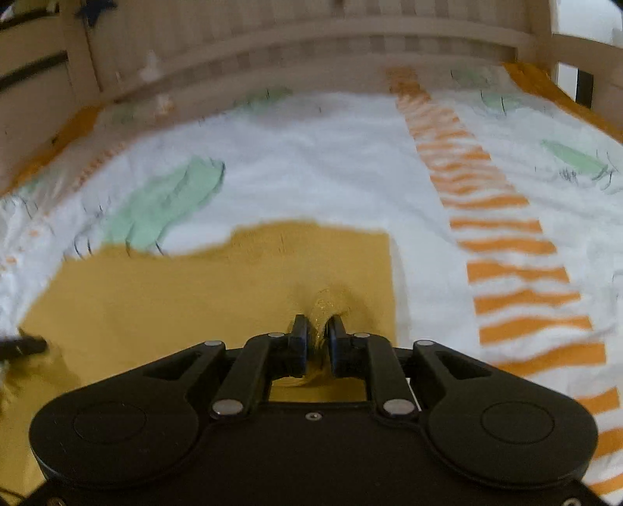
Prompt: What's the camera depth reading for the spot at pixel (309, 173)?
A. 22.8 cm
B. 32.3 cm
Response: B

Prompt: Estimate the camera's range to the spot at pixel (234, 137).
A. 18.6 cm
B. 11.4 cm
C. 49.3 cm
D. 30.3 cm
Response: C

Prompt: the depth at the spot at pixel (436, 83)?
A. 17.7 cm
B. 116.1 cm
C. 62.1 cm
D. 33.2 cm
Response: C

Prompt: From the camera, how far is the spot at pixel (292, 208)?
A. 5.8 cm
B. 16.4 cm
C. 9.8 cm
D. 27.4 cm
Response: D

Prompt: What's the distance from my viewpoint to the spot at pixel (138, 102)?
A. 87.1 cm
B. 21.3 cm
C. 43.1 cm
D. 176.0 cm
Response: A

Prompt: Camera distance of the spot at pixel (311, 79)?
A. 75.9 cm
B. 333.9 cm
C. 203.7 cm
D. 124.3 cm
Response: A

